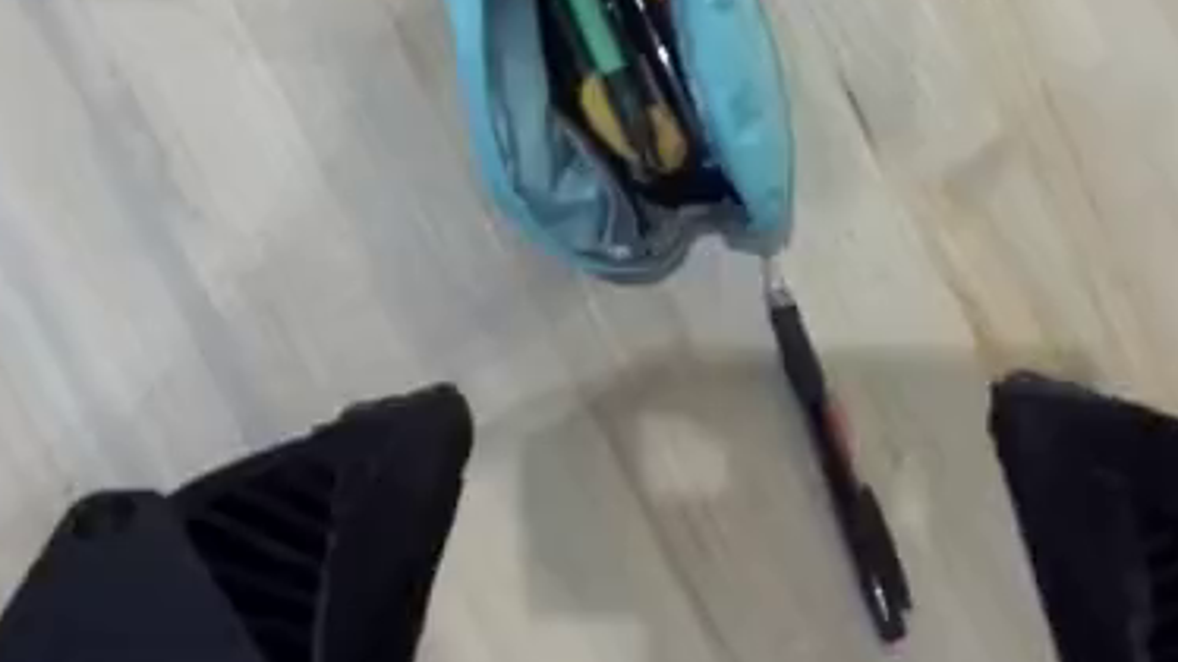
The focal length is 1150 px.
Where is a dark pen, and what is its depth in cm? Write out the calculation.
Location: (836, 477)
Edge pixels: (772, 263), (901, 639)
Apparent size = sqrt((901 - 772)**2 + (639 - 263)**2) = 398 px
Actual size ~ 14.2 cm
Distance = focal length * actual size / apparent size = 1150 * 14.2 / 398 = 41.0 cm
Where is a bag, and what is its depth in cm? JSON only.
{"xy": [600, 33], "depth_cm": 37.3}
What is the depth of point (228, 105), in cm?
40.7
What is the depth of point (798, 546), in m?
0.418
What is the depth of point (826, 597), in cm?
41.9
